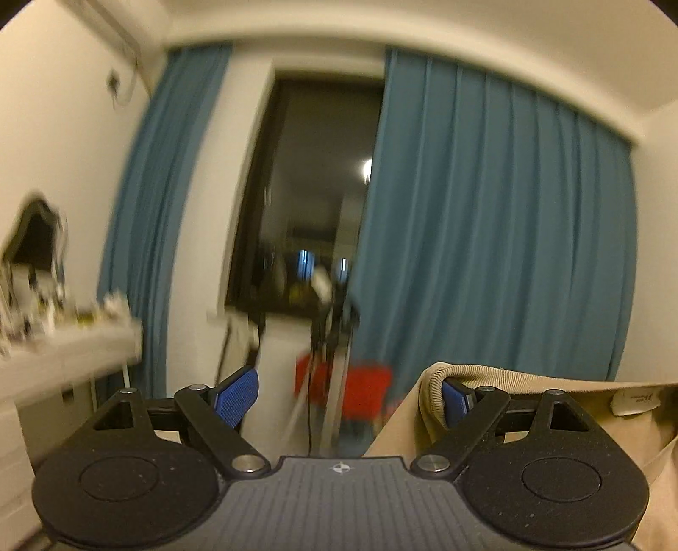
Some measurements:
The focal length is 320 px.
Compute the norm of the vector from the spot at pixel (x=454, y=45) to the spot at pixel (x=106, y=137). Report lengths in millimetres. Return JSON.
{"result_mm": 1896}
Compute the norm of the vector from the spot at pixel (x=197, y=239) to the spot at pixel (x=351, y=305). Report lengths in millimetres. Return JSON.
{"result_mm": 931}
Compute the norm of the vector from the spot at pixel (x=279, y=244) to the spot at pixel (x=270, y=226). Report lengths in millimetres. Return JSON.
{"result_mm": 113}
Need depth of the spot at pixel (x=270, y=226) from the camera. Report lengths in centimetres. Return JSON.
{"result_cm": 165}
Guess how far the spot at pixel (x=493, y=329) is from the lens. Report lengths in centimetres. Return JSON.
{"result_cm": 138}
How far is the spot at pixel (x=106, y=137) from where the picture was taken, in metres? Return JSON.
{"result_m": 1.14}
